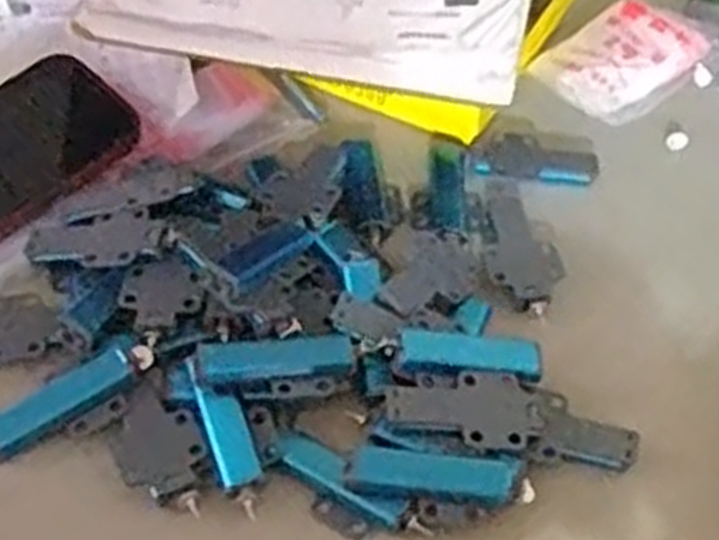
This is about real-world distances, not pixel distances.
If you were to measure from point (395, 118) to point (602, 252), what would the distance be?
0.523 feet

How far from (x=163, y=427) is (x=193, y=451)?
2.0cm

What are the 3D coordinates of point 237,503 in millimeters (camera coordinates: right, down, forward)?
(-57, 110, 509)

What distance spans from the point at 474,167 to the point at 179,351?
0.773 ft

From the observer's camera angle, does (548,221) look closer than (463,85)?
No

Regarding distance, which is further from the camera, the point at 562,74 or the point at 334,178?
the point at 562,74

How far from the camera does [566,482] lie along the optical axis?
1.735ft

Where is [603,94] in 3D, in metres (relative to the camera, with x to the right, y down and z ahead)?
(0.160, -0.116, 0.725)

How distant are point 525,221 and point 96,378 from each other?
269 mm

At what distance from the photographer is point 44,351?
1.812 feet

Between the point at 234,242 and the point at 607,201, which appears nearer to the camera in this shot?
the point at 234,242

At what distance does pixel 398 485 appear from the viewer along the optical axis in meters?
0.514

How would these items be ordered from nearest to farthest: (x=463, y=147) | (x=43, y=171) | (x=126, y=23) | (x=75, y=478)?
(x=75, y=478) → (x=126, y=23) → (x=43, y=171) → (x=463, y=147)

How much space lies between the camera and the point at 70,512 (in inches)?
19.81

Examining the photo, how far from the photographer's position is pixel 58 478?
0.514 m

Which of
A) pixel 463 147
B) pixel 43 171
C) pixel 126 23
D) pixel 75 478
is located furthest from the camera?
pixel 463 147

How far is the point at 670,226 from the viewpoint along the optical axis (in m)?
0.661

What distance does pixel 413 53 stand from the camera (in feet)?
1.831

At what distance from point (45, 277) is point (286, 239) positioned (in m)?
0.132

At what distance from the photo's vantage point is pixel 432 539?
502 mm

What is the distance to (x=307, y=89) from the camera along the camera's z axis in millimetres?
713

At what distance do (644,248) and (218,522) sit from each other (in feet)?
0.997

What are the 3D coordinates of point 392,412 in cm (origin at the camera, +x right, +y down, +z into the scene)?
(1.6, 6.9, 52.7)
